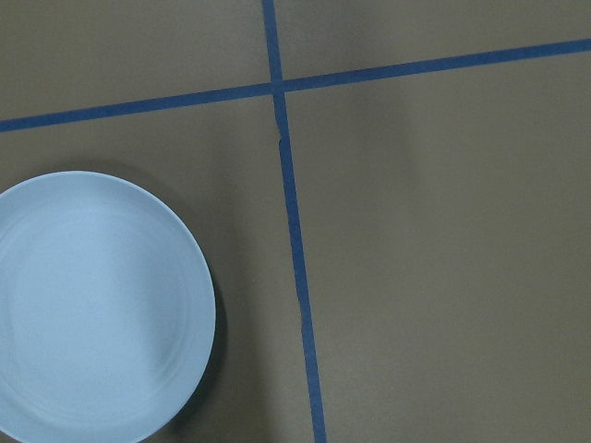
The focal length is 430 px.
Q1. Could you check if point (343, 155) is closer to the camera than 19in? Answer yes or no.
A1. yes

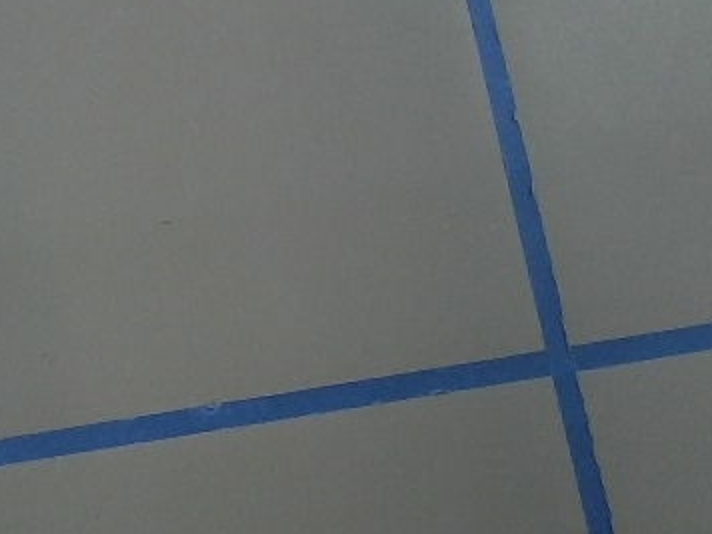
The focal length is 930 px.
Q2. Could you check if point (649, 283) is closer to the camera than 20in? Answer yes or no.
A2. yes

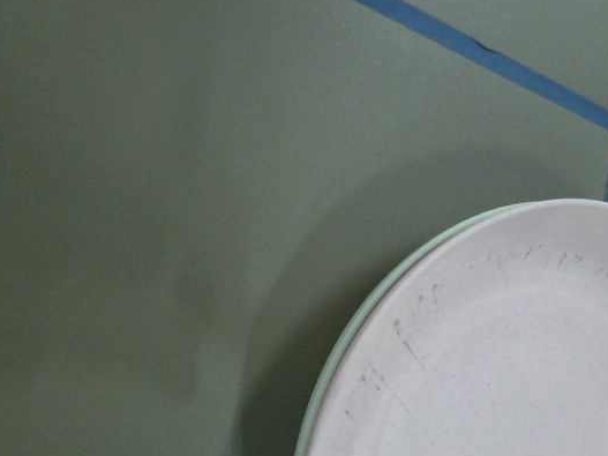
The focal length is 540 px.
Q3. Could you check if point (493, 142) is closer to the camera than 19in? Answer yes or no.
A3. yes

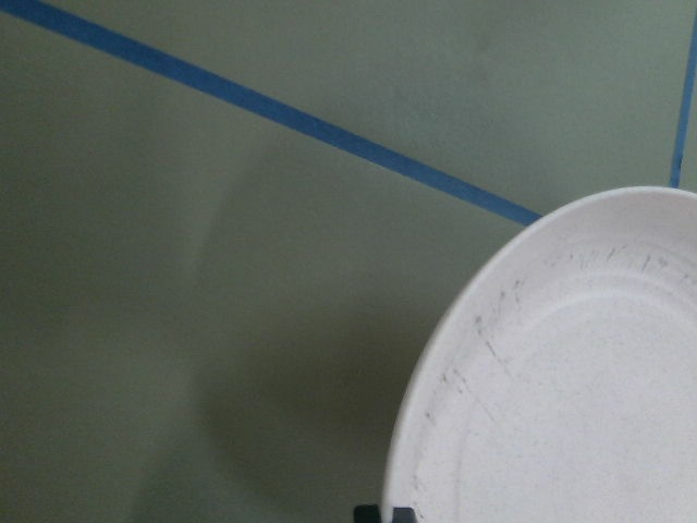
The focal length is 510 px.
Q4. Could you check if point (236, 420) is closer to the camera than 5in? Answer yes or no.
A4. no

